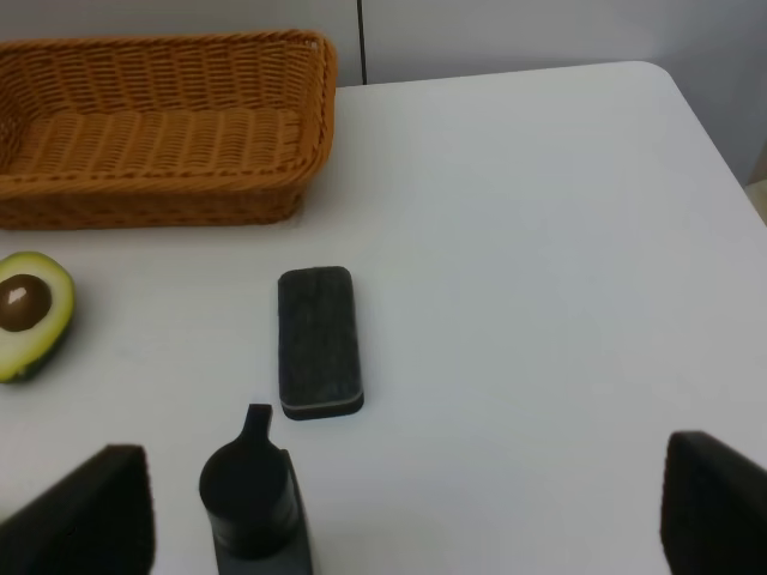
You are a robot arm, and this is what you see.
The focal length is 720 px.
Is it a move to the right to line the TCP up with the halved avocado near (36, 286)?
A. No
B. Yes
A
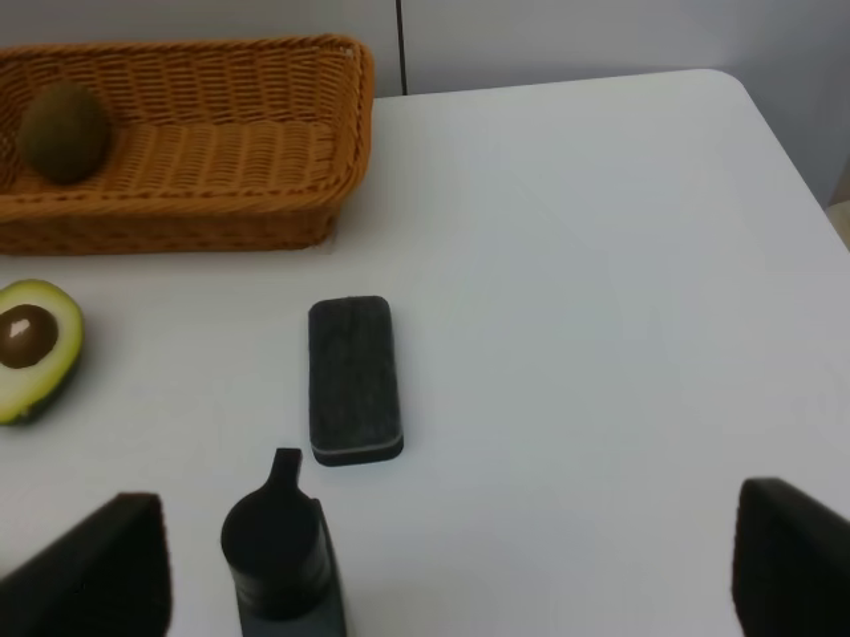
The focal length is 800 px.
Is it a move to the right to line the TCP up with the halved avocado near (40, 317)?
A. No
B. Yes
A
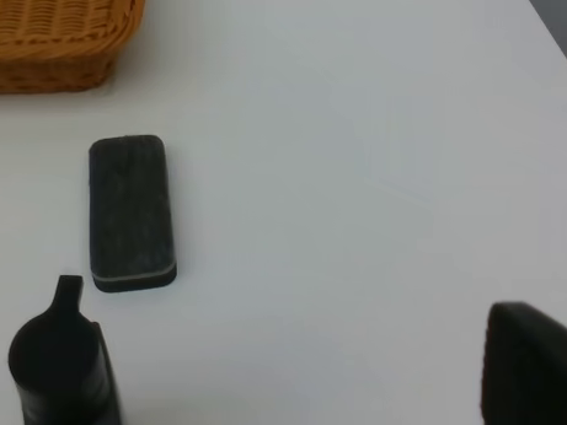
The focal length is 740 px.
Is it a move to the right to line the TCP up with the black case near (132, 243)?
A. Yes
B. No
B
